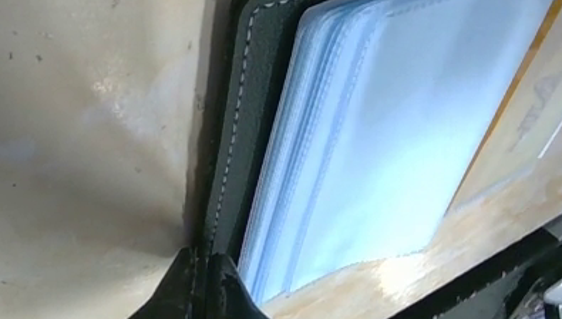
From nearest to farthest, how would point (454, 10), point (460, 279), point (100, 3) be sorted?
point (100, 3) < point (454, 10) < point (460, 279)

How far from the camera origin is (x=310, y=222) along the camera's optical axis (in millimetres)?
159

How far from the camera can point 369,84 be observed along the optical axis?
132mm

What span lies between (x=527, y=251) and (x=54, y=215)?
32.0 cm

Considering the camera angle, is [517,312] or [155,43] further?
[517,312]

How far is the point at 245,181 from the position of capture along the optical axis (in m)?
0.13

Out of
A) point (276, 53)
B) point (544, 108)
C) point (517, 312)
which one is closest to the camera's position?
point (276, 53)

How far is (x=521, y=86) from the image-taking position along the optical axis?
180mm

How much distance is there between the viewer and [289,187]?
0.461 feet

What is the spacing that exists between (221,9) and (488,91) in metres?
0.09

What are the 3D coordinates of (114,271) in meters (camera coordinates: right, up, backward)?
(-0.038, -0.026, -0.136)

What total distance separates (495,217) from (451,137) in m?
0.13

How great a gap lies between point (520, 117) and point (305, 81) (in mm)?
102

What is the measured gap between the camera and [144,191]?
124 millimetres

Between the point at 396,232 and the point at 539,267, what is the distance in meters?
0.23

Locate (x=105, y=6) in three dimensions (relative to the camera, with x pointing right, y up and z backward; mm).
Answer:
(-27, 23, -91)

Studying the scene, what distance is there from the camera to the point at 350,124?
0.453ft

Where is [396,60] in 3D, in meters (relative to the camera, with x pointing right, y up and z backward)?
(0.023, 0.020, -0.133)

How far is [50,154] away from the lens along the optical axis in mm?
103

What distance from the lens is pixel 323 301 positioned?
23.0 cm

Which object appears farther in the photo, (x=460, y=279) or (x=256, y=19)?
(x=460, y=279)

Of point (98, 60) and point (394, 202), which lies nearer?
point (98, 60)
